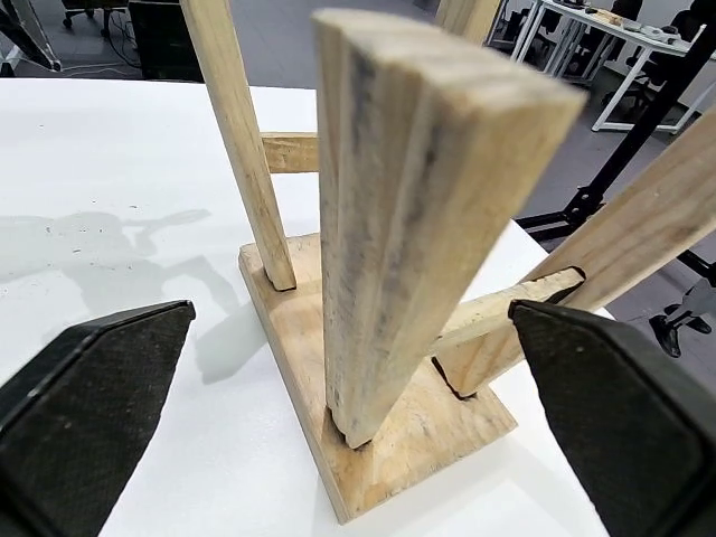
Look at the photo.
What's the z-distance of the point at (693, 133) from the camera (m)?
0.132m.
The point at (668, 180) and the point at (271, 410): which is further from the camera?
The point at (271, 410).
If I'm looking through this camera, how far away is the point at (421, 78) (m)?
0.046m.
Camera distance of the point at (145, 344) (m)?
0.078m.
